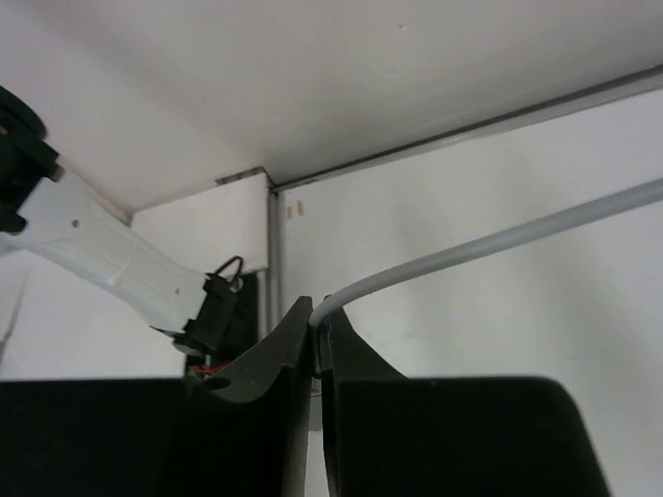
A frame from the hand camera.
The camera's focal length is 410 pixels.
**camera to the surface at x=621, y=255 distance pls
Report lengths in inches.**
The camera is 18.0 in from the surface at x=621, y=255.

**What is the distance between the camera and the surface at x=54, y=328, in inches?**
I'd say 26.9 in.

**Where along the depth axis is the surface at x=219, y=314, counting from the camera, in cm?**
45.1 cm, roughly.

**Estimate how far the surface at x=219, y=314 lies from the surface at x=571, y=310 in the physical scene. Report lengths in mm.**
approx 387 mm

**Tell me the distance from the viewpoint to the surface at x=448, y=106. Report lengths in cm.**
Approximately 65.4 cm.

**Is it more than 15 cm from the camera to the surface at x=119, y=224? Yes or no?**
Yes

